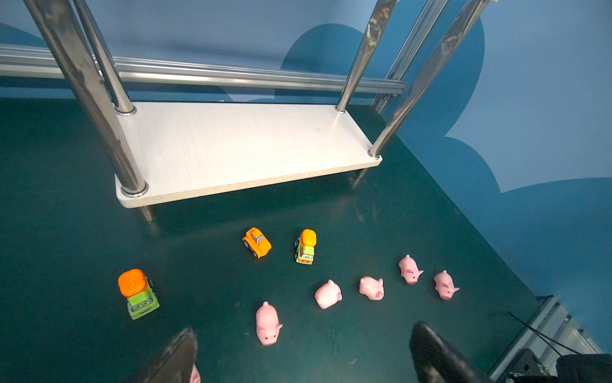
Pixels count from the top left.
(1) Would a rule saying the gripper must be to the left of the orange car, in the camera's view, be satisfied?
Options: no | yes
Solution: no
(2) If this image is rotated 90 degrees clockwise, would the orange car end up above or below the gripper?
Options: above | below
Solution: above
